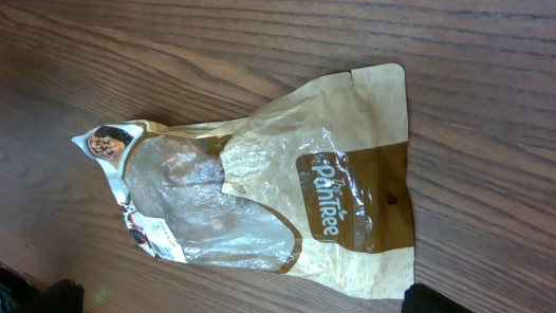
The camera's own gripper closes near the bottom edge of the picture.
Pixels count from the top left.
Input: How far left/right must the TCP travel to sit in line with the brown label (millimetres)? Digits only. Use signs: + is right.
Output: +59
Input: What's the distance from the claw tips to the bag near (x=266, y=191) (millimetres)? Digits only.
Output: 122
Input: How far forward, along the gripper's axis, is the brown label from the tips of the jaws (millimetres)? Digits only.
Output: 108
